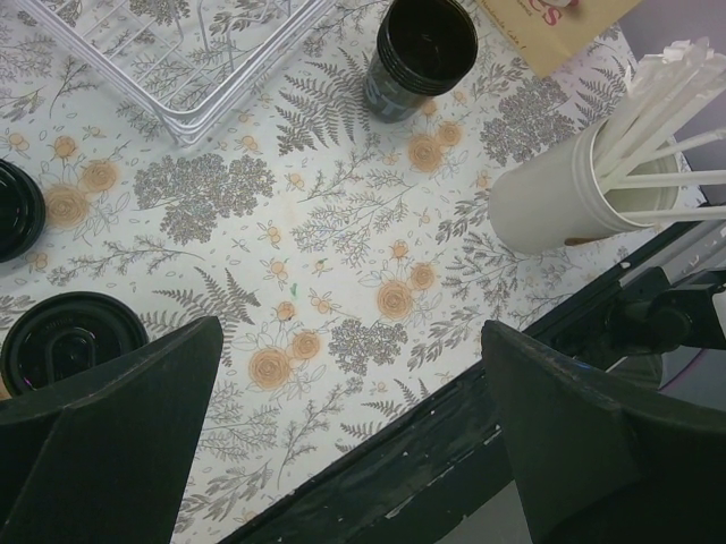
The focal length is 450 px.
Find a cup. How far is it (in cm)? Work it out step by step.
Pixel: (548, 204)
Opposite edges: (552, 149), (601, 238)
Size in the image = sqrt((601 - 552)^2 + (238 - 149)^2) = 102 px
True size: about 9.9 cm
Depth = focal length * true size / size in the image = 450 * 9.9 / 102 = 43.7 cm
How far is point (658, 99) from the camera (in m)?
0.35
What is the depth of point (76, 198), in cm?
40.1
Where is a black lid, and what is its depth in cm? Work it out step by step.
Pixel: (20, 198)
Opposite edges: (22, 171), (22, 253)
Size in the image = 253 - 171 = 82 px
True size: about 6.5 cm
Depth = focal length * true size / size in the image = 450 * 6.5 / 82 = 35.7 cm
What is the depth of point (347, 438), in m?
0.45
